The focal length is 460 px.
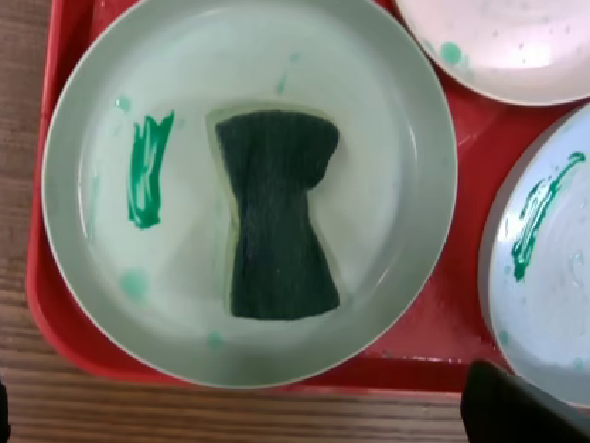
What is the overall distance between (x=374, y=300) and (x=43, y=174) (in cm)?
16.8

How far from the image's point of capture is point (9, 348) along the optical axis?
201 millimetres

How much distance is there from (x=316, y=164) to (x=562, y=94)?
128mm

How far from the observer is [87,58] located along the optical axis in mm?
168

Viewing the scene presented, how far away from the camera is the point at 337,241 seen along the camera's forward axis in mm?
236

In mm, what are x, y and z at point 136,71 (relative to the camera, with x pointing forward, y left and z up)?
(188, 67, 64)

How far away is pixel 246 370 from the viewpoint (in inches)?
8.73

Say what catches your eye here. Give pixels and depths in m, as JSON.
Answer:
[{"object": "dark sponge", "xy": [273, 210], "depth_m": 0.197}]

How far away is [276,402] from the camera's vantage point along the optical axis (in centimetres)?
24.9

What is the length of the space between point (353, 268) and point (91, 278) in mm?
129

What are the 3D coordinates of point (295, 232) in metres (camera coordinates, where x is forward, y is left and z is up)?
(0.199, 0.001, -0.005)

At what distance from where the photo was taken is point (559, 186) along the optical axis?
267 mm

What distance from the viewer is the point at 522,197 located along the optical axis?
26.0 cm

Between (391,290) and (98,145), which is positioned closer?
(98,145)

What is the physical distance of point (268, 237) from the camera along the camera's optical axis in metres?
0.197

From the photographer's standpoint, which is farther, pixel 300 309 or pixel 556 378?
pixel 556 378

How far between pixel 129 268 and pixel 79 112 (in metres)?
0.073

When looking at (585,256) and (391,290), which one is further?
(585,256)
